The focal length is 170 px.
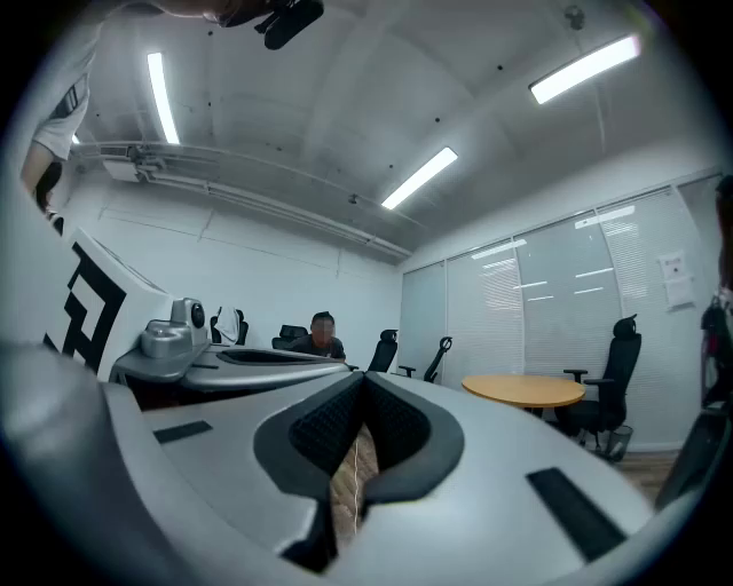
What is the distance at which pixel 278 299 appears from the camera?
2.653 m

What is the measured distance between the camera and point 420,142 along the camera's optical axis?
201.8cm

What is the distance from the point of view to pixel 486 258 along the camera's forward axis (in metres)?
2.103

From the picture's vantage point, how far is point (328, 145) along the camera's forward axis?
2.259 meters

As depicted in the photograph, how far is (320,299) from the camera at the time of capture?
2.983 meters

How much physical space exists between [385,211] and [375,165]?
932 millimetres

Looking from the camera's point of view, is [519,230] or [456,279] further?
[456,279]

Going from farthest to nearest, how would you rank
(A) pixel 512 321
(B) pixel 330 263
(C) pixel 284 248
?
(B) pixel 330 263 > (C) pixel 284 248 > (A) pixel 512 321

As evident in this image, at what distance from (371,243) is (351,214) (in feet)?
2.909

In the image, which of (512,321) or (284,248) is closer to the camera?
(512,321)

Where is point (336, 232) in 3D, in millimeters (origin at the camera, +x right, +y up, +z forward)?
(-550, 996, 2927)

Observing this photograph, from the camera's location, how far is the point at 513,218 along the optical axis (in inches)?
70.18

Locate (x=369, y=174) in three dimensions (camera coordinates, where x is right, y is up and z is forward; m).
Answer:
(0.036, 2.051, 2.742)

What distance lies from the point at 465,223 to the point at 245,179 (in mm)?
4112

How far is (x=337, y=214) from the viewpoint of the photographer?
133.18 inches

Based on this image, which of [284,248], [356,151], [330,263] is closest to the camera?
[356,151]

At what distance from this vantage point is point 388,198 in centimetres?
220.6

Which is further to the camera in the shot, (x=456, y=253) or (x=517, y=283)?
(x=456, y=253)

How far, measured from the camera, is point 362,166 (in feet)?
8.527

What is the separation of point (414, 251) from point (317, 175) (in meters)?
2.437

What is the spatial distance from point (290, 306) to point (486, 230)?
3268 millimetres

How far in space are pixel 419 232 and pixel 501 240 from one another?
1758 millimetres

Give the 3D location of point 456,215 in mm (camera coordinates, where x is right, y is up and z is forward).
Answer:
(1541, 1276, 2658)
